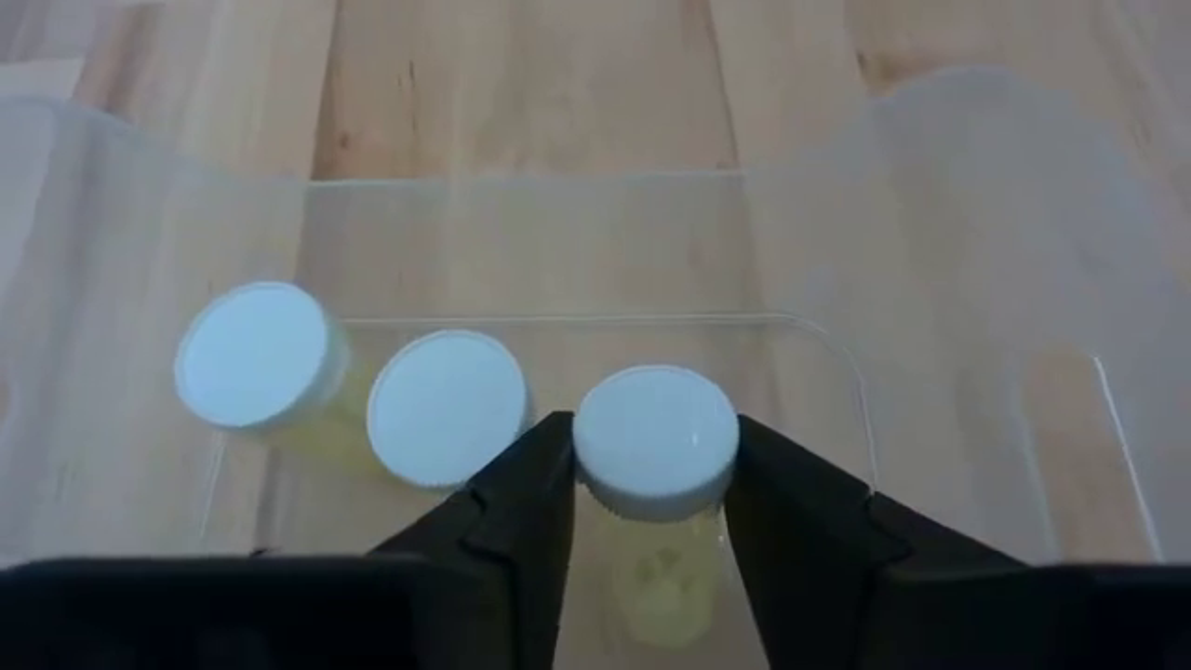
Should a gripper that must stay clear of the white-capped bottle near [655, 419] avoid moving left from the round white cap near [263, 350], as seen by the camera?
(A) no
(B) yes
A
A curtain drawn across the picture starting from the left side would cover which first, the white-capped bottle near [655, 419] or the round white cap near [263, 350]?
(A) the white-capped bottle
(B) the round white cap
B
